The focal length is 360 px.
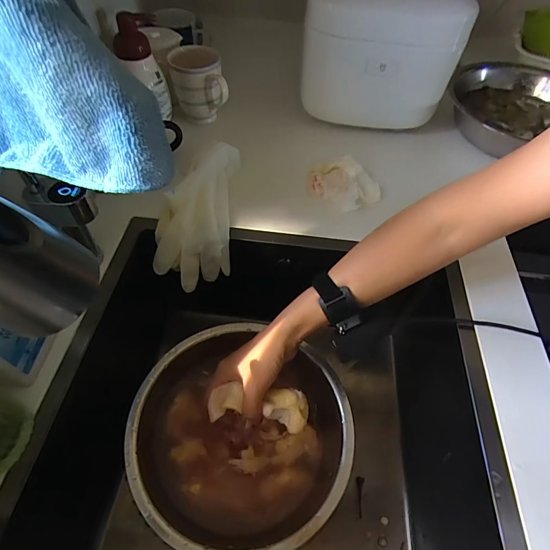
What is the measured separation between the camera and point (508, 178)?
0.299 meters

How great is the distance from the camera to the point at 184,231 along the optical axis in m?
0.472

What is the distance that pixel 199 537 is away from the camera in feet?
1.377

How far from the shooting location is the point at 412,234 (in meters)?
0.354

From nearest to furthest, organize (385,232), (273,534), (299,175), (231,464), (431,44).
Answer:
(385,232)
(273,534)
(231,464)
(431,44)
(299,175)

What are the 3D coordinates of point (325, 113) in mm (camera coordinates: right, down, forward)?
(88, -282, 628)

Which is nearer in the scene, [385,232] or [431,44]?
[385,232]

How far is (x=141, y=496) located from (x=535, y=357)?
1.511 feet

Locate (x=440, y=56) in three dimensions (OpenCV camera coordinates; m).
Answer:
(0.251, -0.331, 0.545)

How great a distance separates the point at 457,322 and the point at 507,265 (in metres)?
0.137

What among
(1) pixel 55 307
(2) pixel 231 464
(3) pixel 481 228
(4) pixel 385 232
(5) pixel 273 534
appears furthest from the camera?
(2) pixel 231 464

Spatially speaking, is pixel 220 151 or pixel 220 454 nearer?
pixel 220 454

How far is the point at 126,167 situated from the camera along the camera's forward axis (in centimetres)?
19.6

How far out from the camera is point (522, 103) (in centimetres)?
70.0

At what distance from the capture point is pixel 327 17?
0.490 meters

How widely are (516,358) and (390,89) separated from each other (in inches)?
17.39

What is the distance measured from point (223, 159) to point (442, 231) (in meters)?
0.343

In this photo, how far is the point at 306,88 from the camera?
59.2 cm

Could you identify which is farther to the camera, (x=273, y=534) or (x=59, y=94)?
(x=273, y=534)

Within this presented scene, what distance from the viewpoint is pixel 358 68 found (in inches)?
21.79

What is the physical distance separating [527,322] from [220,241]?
423mm

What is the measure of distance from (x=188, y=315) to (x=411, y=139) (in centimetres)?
51.8

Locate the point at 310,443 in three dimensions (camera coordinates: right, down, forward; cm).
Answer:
(5.0, 23.7, 50.7)
